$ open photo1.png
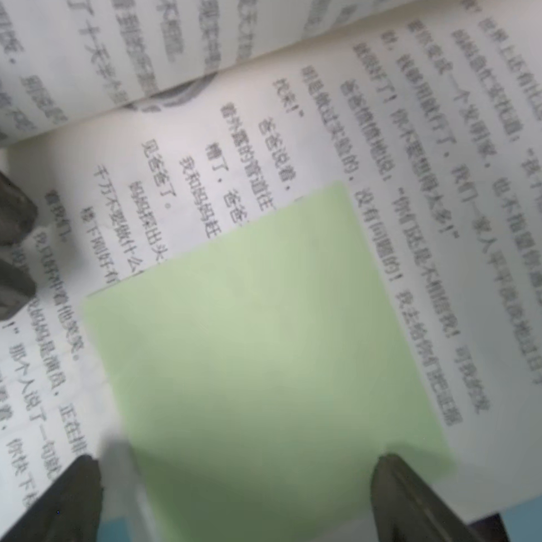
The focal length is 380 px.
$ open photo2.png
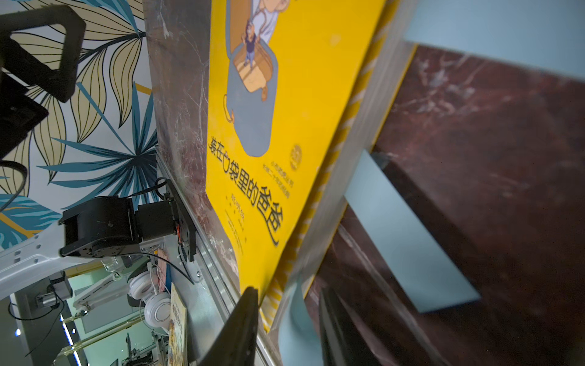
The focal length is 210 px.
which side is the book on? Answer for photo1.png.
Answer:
right
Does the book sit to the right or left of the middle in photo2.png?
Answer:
left
